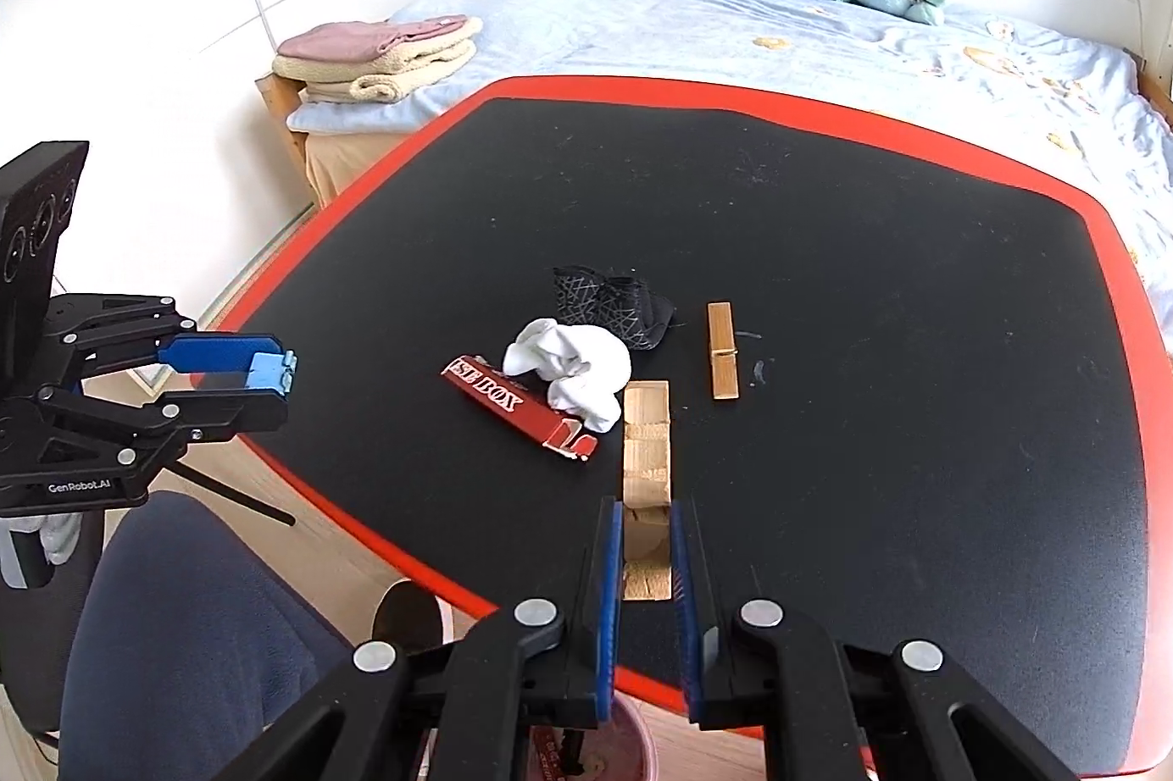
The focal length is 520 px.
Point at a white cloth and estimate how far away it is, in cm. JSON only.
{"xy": [587, 366], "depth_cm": 23.3}
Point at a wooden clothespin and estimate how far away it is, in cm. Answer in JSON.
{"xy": [719, 312], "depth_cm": 28.1}
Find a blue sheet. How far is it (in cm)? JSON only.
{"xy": [1044, 98], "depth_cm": 66.6}
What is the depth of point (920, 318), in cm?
28.0
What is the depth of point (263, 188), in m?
1.162
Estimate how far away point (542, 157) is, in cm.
42.1
